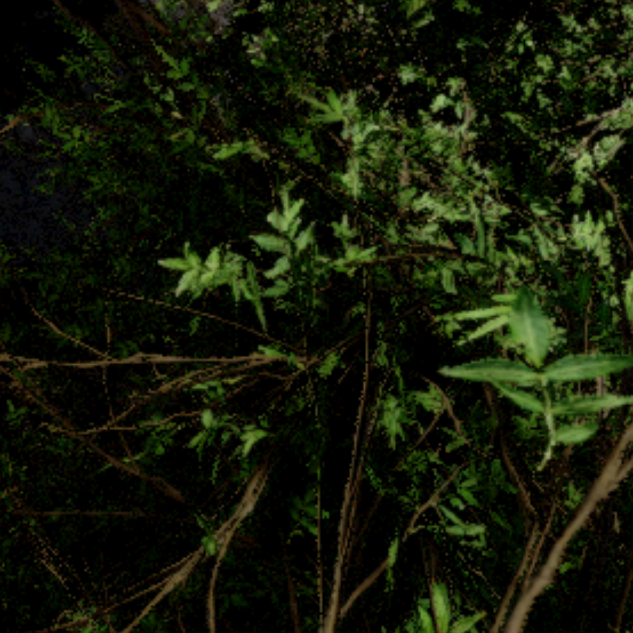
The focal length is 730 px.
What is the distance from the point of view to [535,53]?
10.7 feet

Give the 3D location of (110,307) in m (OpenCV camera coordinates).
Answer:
(-0.41, -0.02, 1.42)

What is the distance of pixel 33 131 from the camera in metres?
10.8

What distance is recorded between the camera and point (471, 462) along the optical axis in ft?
4.61

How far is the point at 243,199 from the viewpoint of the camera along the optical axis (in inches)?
57.4

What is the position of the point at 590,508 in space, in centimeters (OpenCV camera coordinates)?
(29, 20, 87)

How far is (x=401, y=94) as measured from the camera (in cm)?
363

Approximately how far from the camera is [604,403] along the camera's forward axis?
76cm

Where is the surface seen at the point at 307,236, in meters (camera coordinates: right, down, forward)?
(-0.02, -0.14, 1.21)

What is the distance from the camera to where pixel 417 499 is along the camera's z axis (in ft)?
4.46

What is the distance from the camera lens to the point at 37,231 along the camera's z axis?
10.2 m

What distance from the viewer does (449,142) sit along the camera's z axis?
2.25 m
